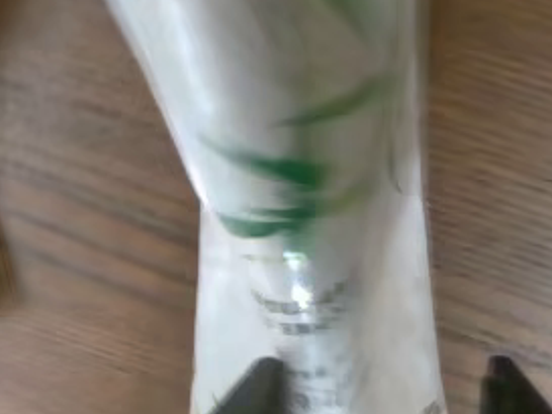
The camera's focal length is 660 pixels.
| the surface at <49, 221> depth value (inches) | 6 |
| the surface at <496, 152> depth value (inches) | 5 |
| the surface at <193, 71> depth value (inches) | 4 |
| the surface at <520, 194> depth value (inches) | 5 |
